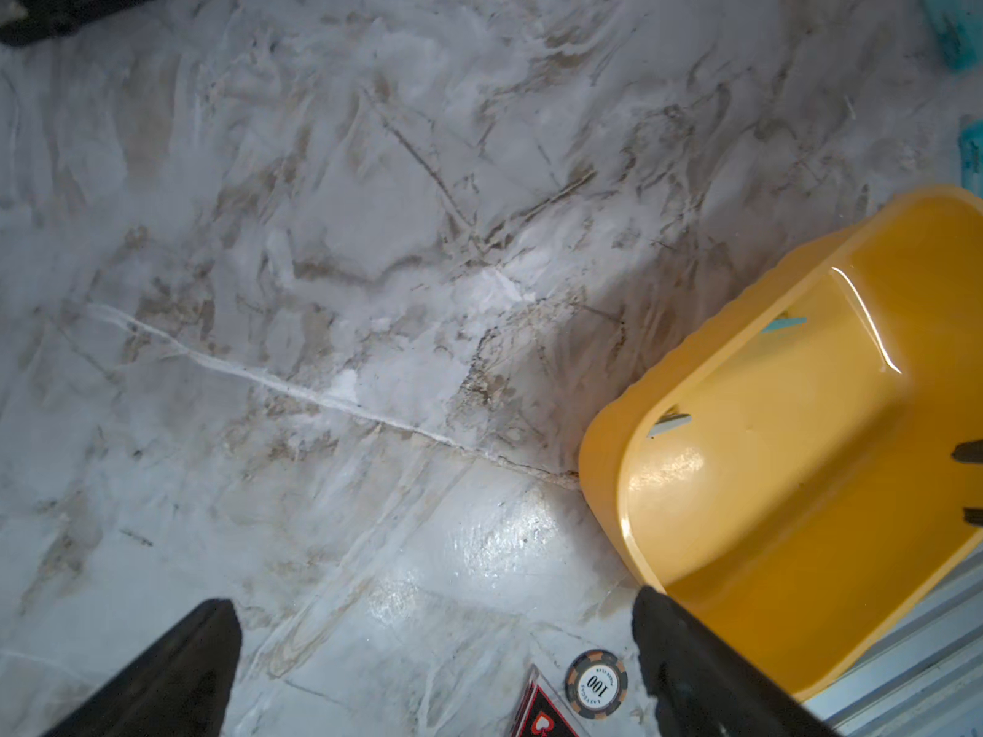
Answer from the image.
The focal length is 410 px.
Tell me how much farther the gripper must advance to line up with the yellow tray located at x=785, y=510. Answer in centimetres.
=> Estimated 14.1 cm.
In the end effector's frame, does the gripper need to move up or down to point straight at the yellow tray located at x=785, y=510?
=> Go down.
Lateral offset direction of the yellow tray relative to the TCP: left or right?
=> Right for the yellow tray.
